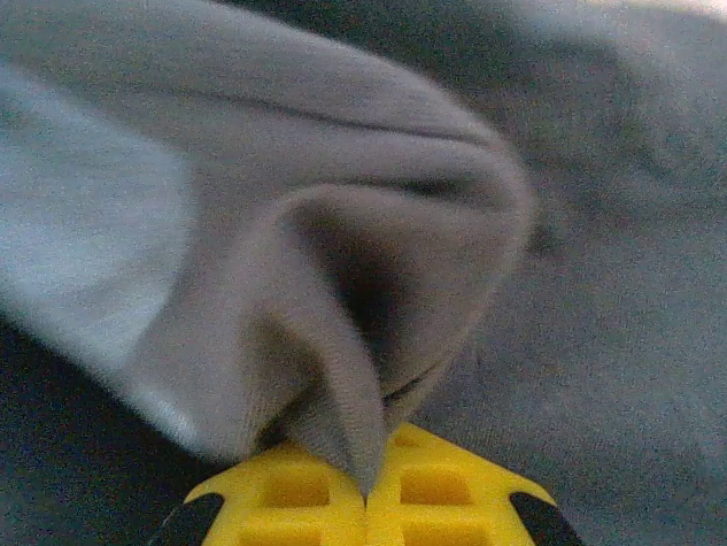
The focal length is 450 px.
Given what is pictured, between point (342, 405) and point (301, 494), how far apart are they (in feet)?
0.057

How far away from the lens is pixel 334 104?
0.086 meters

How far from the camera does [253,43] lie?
84 mm

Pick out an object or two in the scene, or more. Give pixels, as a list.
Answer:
- t-shirt (340,284)

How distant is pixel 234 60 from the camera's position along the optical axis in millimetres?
84

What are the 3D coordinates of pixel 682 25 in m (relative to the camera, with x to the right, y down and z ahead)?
(0.093, -0.072, 0.132)

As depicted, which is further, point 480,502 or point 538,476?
point 538,476

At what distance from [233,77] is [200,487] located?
7.1 cm

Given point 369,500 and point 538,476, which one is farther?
point 538,476

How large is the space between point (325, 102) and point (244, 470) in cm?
6.6

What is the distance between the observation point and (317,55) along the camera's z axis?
85mm

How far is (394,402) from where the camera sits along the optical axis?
0.084 metres

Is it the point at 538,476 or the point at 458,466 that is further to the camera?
the point at 538,476

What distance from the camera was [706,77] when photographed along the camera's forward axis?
5.10 inches

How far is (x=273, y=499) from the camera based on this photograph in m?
0.070

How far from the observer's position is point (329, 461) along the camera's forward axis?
2.84 inches

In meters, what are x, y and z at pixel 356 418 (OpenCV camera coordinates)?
(-0.001, 0.022, 0.069)
